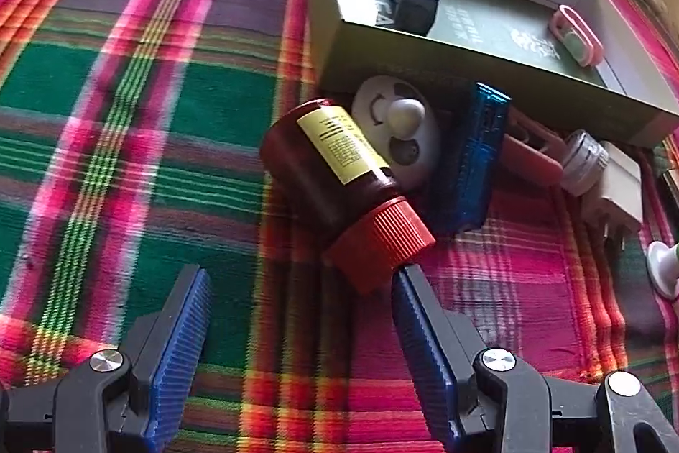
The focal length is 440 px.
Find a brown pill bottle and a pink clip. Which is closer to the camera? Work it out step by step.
Brown pill bottle: at (336, 182), depth ~ 12.6 cm
Pink clip: at (568, 26), depth ~ 25.7 cm
Depths: 12.6 < 25.7
Answer: brown pill bottle
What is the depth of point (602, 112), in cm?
19.5
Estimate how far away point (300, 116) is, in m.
0.133
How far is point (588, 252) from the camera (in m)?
0.167
